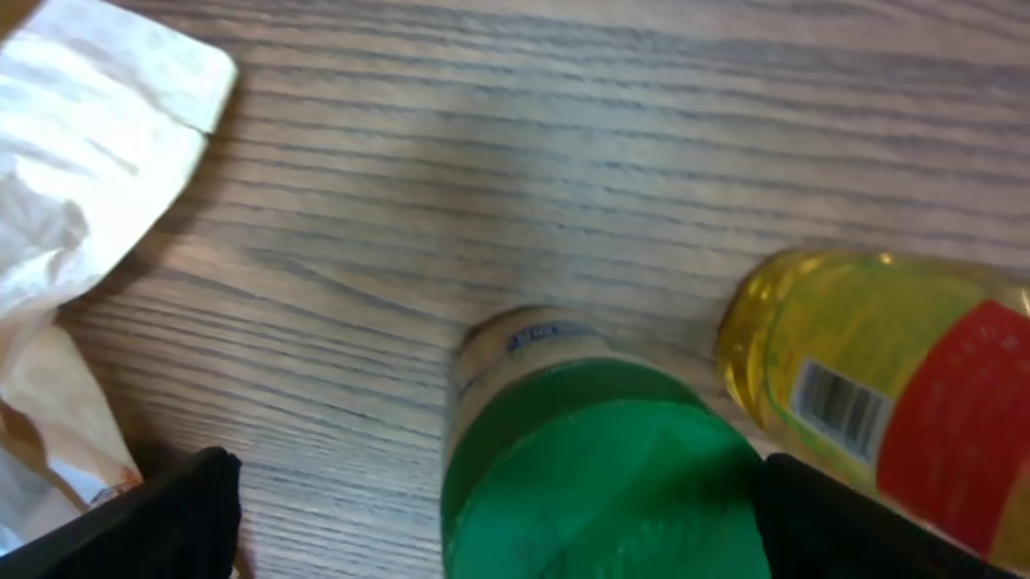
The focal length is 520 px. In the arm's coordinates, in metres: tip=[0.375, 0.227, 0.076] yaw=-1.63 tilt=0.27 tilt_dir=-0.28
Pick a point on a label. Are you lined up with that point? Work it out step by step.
Label: at (956, 441)
Spot straight below the gripper: (509, 479)
Error right in the image: about 0.077 m
Error up in the image: about 0.011 m
Image right, in the arm's axes = (cos(yaw), sin(yaw)) = (cos(-1.63), sin(-1.63)) = (-0.059, -0.998)
Image up, in the arm's axes = (-sin(yaw), cos(yaw)) = (0.998, -0.059)
Move = error right * image right + error up * image up = 0.077 * (-0.059, -0.998) + 0.011 * (0.998, -0.059) = (0.006, -0.077) m
Goal = tip + move = (0.375, 0.227) + (0.006, -0.077) = (0.381, 0.150) m
Distance to move = sqrt(0.006^2 + (-0.077)^2) = 0.077 m
Lined up (within 0.02 m)? 0.077 >= 0.02, so no
